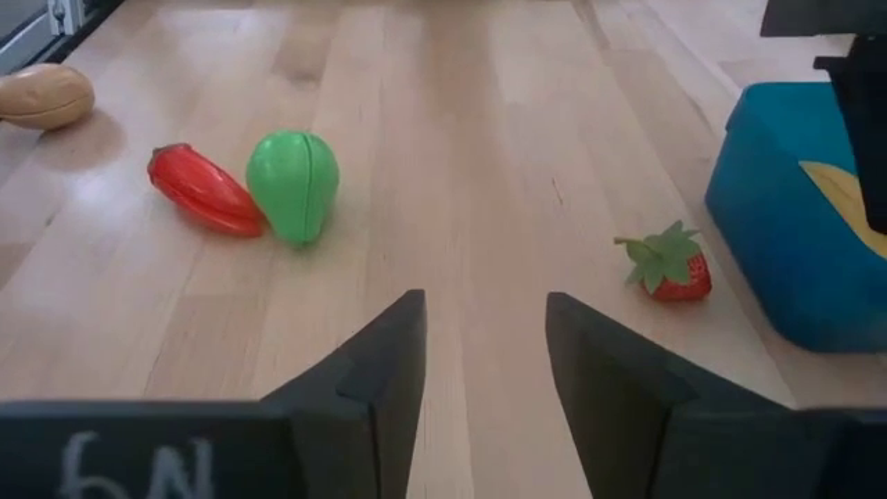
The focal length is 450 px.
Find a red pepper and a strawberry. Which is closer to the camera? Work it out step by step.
Red pepper: pixel (189, 179), depth ≈ 25.4 cm
Strawberry: pixel (667, 255), depth ≈ 21.3 cm
Compare the depths: 21.3 < 25.4
Answer: strawberry
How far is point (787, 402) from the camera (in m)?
0.20
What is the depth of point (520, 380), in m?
0.20
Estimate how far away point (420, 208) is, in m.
0.27
